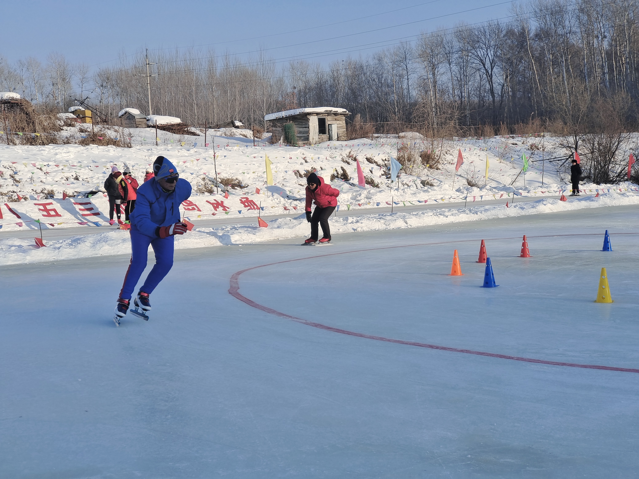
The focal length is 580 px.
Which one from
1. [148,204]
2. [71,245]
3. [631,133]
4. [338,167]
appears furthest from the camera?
[631,133]

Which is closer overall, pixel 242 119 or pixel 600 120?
pixel 600 120

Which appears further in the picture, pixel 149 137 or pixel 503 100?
pixel 503 100

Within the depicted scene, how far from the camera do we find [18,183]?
72.1 ft

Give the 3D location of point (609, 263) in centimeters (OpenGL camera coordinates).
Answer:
(421, -34, -838)

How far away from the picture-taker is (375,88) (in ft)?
255

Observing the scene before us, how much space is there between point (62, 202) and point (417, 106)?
26.6 metres

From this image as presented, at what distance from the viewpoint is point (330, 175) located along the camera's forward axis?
1143 inches

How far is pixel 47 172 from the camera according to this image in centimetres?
2330

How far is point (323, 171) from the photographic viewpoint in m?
28.7

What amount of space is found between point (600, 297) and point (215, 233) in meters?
8.93

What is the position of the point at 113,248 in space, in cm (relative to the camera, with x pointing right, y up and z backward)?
(-404, -17, -1132)

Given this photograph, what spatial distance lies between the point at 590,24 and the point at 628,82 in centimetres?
893

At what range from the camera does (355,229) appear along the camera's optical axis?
14852mm

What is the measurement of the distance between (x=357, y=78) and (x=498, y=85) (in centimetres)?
1904

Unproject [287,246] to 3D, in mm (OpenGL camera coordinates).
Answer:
(-653, -148, -11961)

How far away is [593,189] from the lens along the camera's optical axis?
1140 inches

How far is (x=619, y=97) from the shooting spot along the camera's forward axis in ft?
150

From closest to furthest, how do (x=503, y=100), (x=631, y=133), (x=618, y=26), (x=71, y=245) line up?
1. (x=71, y=245)
2. (x=631, y=133)
3. (x=618, y=26)
4. (x=503, y=100)

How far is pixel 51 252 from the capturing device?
10719mm

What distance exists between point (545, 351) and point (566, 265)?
177 inches

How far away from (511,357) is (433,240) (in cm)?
825

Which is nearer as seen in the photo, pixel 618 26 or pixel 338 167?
pixel 338 167
